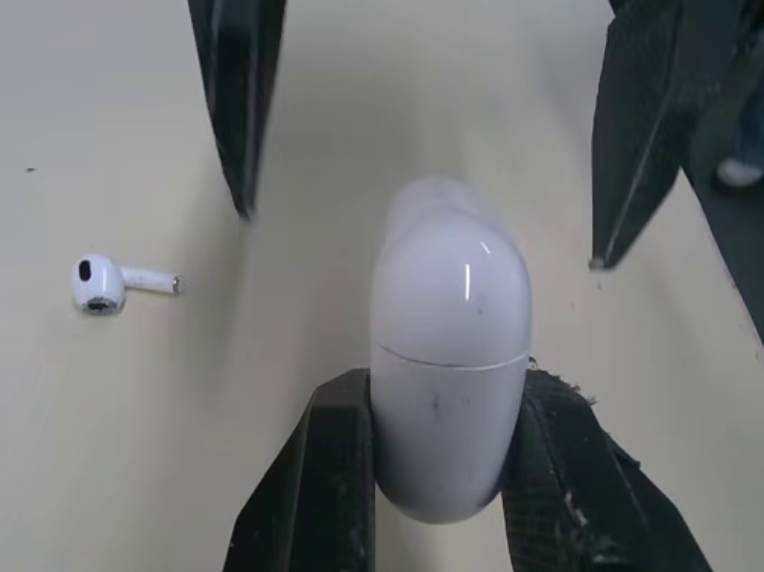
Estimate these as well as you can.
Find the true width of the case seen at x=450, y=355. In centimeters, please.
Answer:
1.9 cm
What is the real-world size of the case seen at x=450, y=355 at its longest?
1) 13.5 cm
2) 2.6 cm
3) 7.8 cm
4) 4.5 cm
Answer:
4) 4.5 cm
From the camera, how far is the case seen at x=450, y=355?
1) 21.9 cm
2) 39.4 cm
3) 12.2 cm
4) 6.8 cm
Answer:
4) 6.8 cm
